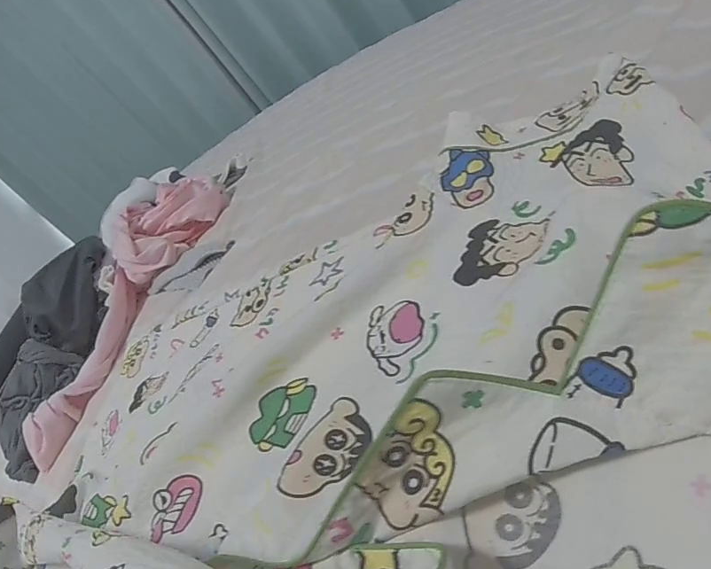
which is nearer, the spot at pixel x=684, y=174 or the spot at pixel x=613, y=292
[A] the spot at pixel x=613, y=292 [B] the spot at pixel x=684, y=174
A

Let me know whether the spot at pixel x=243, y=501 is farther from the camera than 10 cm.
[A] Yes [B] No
A

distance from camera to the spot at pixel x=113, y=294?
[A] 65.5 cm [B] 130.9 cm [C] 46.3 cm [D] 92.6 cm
A

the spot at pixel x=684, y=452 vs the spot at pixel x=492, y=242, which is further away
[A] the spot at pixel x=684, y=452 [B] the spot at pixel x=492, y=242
B

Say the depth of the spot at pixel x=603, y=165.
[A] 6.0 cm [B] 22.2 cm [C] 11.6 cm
B

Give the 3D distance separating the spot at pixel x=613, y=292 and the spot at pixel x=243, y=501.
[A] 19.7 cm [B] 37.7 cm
A

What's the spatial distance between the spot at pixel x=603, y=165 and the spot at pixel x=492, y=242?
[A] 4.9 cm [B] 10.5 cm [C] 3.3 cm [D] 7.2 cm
D

